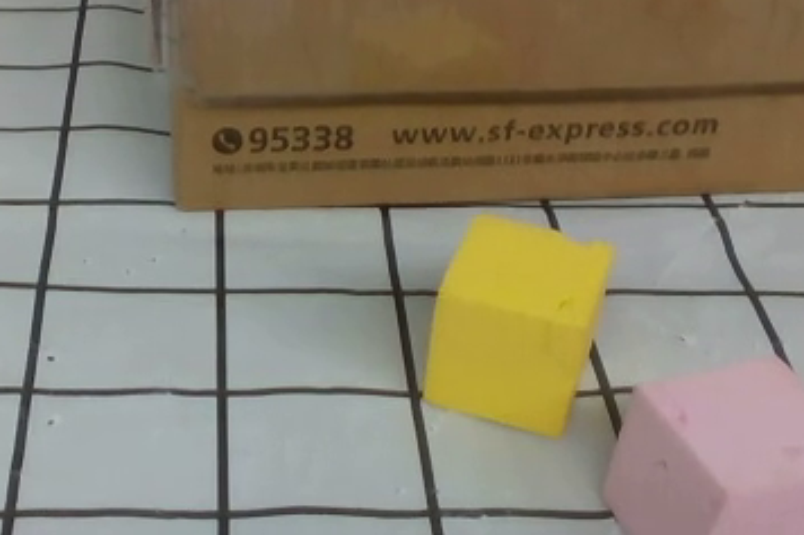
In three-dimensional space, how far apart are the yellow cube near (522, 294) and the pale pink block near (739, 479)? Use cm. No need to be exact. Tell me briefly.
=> It comes to 7cm.
